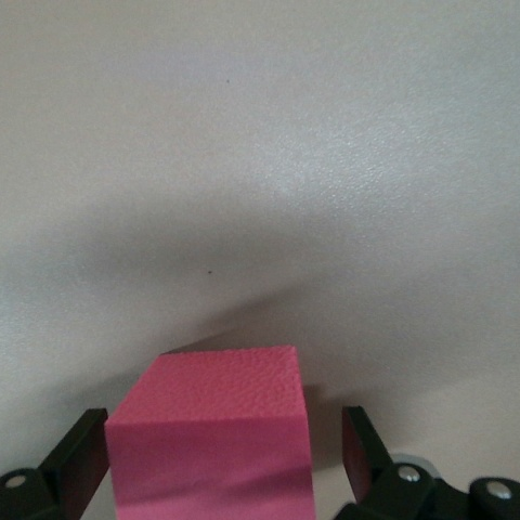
Seen from the wrist camera, the pink block is offset from the fingertips by 2 mm to the left.
